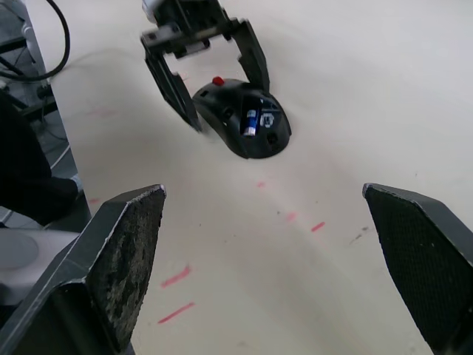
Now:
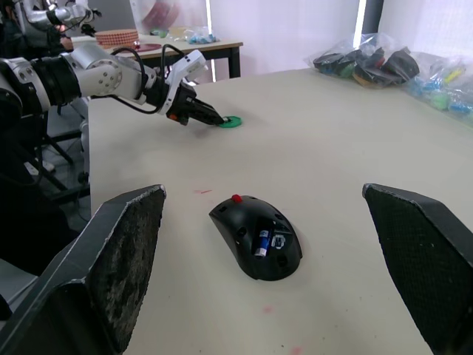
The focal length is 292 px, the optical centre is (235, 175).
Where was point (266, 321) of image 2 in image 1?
[260, 194]
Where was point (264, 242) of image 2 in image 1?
[252, 121]
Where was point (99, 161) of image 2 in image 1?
[55, 58]
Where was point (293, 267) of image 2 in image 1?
[282, 144]
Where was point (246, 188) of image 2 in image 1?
[226, 74]
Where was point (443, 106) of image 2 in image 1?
out of view
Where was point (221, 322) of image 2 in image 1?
[217, 199]
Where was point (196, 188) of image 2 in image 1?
hidden
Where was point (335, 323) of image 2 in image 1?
[326, 189]
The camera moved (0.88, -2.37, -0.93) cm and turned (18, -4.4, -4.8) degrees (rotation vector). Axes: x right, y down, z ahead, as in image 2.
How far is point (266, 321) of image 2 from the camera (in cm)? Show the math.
Same point in image 1: (260, 194)
Lens distortion: small
With the camera's turn undone = (260, 194) rotated by (-18, 4.4, 4.8) degrees = (280, 295)
Parallax in y = 295 - 321 = -26 px
Pixels from centre = 295 - 175 = 120 px
Depth = (focal length * move down - pixels from centre * move ahead) / parallax = (292 * (-2.37) - 120 * (-0.93)) / (-26) = (-692.04 - (-111.6)) / (-26) = -580.44 / (-26) = 22.3 cm
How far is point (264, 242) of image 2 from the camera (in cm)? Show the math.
Same point in image 1: (252, 121)
Lens distortion: small
With the camera's turn undone = (252, 121) rotated by (-18, 4.4, 4.8) degrees = (275, 216)
Parallax in y = 216 - 242 = -26 px
Pixels from centre = 216 - 175 = 41 px
Depth = (focal length * move down - pixels from centre * move ahead) / parallax = (292 * (-2.37) - 41 * (-0.93)) / (-26) = (-692.04 - (-38.13)) / (-26) = -653.91 / (-26) = 25.2 cm
